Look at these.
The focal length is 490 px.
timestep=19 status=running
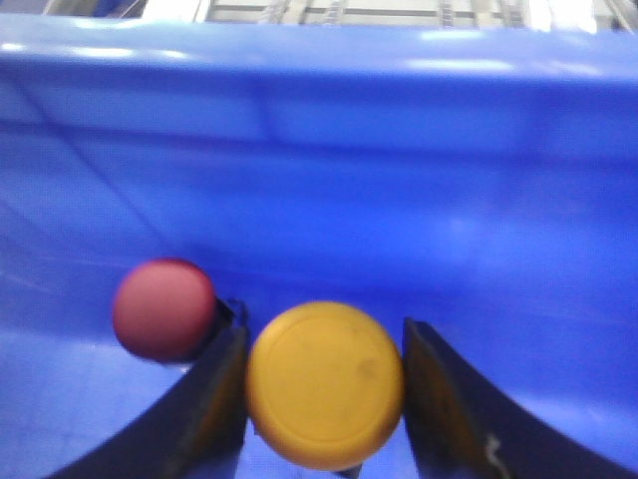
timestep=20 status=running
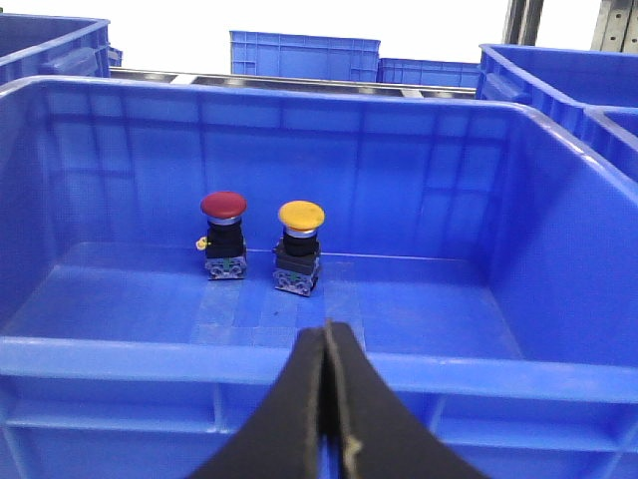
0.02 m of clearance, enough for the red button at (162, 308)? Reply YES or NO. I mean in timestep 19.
NO
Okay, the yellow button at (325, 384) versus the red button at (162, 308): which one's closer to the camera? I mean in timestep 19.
I'd say the yellow button.
